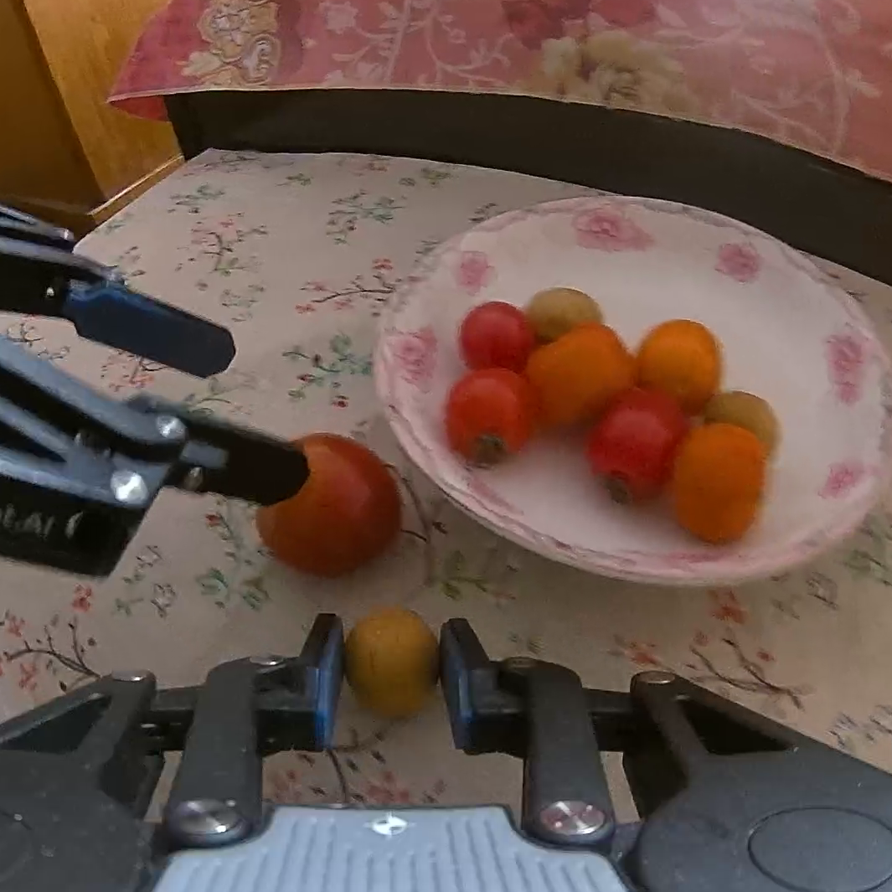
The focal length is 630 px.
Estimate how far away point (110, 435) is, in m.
0.114
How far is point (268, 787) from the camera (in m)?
0.159
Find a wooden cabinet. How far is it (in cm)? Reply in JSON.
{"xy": [48, 57], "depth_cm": 55.9}
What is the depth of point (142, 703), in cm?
8.5
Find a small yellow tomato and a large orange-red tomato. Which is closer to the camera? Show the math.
Small yellow tomato: at (391, 656), depth ≈ 13.7 cm
Large orange-red tomato: at (341, 518), depth ≈ 17.5 cm
Comparison: 13.7 < 17.5
Closer: small yellow tomato
